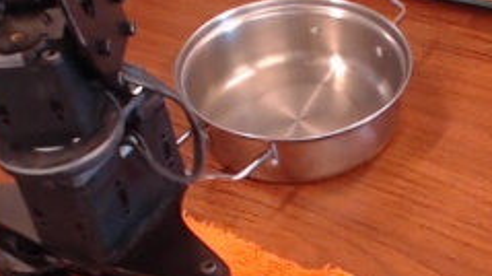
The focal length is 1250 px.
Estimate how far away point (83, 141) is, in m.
0.36
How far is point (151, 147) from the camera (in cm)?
39.4
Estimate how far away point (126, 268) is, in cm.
39.3
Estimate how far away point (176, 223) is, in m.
0.41
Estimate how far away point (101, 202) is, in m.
0.38
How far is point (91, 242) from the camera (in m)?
0.39
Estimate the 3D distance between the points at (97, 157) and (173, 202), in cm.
5.2
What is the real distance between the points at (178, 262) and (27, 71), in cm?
7.9
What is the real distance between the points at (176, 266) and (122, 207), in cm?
2.5
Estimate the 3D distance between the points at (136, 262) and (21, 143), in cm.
5.4
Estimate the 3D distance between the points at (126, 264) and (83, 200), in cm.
3.0
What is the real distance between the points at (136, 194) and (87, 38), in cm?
6.7
